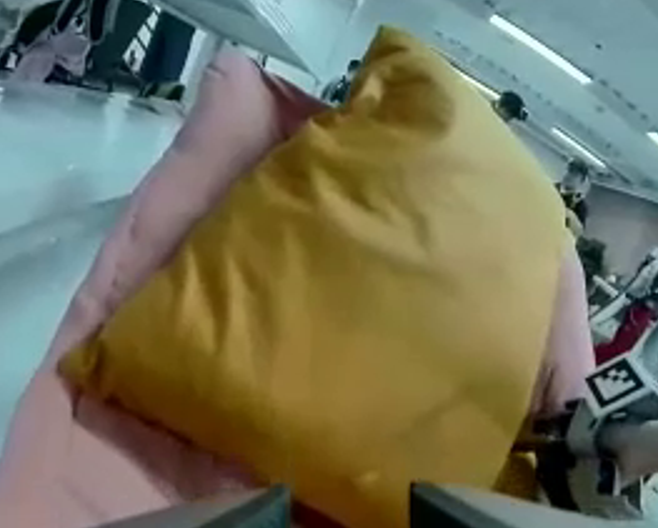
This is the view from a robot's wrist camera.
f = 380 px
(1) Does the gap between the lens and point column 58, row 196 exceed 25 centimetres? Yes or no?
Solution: yes
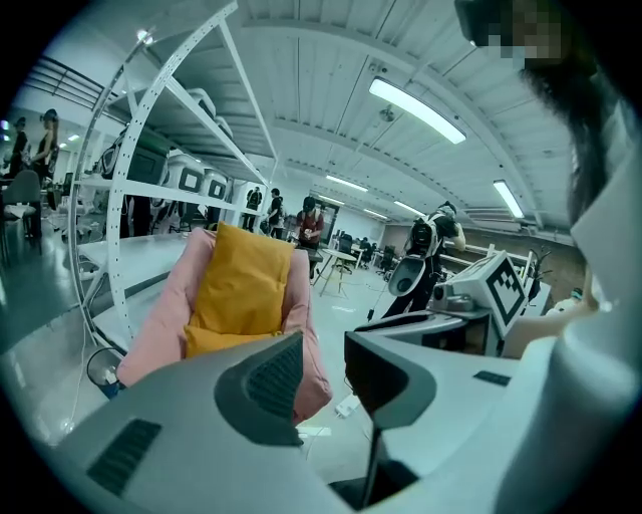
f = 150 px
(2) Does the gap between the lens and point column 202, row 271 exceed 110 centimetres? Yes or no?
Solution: no
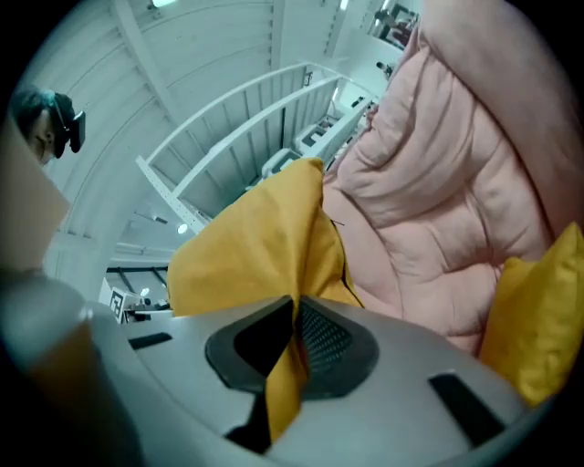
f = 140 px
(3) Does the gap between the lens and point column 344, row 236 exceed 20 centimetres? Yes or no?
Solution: yes
